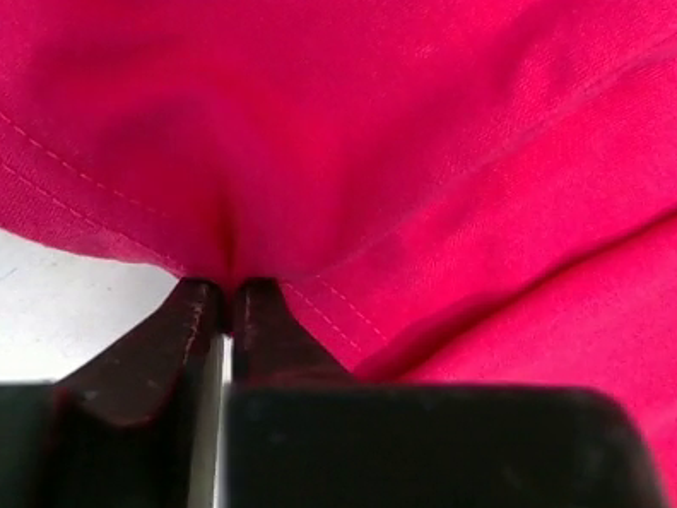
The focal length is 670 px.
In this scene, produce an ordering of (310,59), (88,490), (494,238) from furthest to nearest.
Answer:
(494,238), (310,59), (88,490)

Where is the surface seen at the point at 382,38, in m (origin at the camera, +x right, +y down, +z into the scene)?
(0.008, -0.038, 0.117)

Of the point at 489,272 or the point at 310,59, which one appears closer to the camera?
the point at 310,59

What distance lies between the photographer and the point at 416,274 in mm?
153

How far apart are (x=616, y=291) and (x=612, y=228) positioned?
14 millimetres

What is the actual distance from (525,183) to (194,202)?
6.7cm

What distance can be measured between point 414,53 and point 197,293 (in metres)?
0.058

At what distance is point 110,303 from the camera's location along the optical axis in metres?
0.158

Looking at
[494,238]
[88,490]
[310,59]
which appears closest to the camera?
[88,490]

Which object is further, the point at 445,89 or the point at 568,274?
the point at 568,274

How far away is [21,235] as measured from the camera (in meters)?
0.134

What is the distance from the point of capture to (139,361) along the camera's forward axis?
0.290 feet

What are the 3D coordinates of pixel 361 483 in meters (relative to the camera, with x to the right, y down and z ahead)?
(0.001, 0.011, 0.033)

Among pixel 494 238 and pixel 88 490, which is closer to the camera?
pixel 88 490

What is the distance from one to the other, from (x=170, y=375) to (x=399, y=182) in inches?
2.58

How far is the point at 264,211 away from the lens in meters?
0.134

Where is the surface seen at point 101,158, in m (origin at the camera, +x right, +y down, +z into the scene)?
(-0.046, -0.019, 0.126)

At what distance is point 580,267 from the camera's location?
0.499 feet

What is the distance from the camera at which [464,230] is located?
14.6cm

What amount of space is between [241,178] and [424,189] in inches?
1.41

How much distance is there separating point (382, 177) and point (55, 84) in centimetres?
6.4

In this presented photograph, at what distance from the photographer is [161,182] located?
0.131 meters

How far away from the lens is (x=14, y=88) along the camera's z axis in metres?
0.115
